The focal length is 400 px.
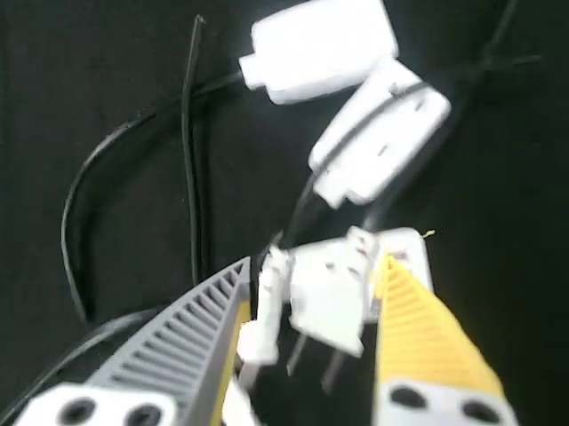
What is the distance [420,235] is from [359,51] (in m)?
0.074

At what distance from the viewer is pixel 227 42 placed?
0.533 ft

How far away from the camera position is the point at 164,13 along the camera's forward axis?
0.163m

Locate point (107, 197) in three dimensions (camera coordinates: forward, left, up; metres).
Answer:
(0.159, 0.066, 0.004)

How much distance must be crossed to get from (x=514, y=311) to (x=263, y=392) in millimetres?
103

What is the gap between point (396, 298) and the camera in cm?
11.1

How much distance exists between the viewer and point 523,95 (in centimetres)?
16.4

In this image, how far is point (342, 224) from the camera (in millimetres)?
160

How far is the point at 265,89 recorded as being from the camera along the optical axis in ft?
0.530

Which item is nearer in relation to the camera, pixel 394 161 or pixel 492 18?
pixel 394 161

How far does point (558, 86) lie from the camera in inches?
6.49

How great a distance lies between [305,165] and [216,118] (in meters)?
0.040

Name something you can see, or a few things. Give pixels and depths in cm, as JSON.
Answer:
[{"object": "white two-prong plug", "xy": [325, 298], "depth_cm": 14.4}]

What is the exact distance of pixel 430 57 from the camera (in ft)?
0.539

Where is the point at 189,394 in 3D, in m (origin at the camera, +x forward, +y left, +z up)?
(0.078, 0.016, -0.036)

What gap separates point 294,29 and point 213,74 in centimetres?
3.6
